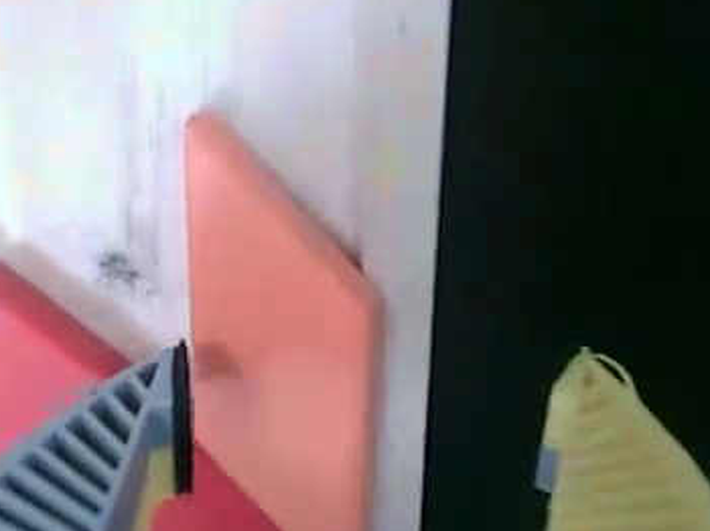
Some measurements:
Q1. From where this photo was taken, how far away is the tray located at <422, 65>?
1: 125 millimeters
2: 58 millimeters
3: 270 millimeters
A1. 1

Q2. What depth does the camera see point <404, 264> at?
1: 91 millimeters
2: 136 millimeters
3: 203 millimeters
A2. 2

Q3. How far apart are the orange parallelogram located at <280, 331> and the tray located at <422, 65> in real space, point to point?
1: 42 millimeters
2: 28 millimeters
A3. 1

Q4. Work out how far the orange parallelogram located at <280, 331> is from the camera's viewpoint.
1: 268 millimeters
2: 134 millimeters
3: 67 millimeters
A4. 2

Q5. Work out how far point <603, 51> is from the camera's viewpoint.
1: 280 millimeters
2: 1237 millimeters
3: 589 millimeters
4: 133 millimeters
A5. 4

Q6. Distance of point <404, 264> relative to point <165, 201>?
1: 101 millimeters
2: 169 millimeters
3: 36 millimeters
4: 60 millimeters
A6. 3

